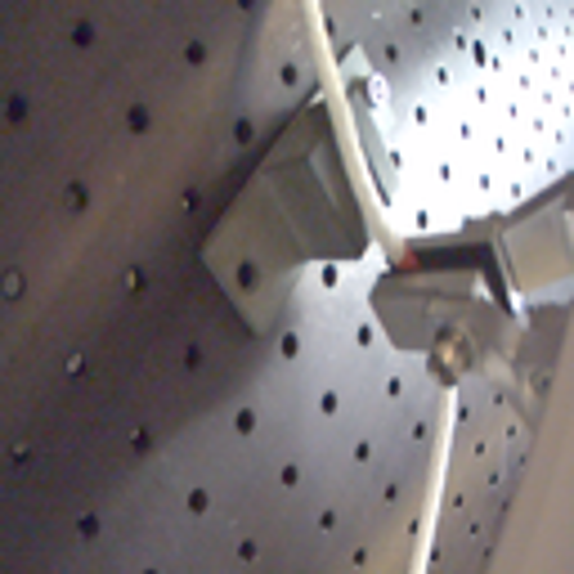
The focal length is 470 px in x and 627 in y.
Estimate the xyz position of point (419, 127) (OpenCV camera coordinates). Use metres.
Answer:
(0.056, -0.054, 0.197)

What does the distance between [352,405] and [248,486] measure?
4.8cm

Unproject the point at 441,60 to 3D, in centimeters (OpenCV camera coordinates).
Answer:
(7.1, -8.2, 20.6)

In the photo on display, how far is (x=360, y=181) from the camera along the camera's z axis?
0.416 ft

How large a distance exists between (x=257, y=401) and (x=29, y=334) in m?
0.074

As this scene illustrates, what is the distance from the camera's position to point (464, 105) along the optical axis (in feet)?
0.713

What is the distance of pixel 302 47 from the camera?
0.524ft

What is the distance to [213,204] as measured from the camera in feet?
0.467

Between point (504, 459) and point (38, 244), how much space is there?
0.251 metres

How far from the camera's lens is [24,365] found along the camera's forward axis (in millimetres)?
111

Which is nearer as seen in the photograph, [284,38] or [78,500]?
[78,500]

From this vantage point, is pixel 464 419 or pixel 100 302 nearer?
pixel 100 302

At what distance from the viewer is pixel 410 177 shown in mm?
194

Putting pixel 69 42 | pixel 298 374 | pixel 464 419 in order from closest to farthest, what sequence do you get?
1. pixel 69 42
2. pixel 298 374
3. pixel 464 419

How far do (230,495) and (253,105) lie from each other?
96 millimetres

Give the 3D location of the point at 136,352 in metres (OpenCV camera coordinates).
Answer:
(-0.044, 0.013, 0.130)

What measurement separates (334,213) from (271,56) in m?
0.050

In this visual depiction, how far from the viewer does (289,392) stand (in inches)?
6.34

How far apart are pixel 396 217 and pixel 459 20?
96 mm

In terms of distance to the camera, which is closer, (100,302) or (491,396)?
(100,302)

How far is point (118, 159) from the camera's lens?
0.408 feet

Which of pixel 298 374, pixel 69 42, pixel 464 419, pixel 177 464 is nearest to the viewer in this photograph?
pixel 69 42

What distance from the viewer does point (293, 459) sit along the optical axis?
6.41 inches
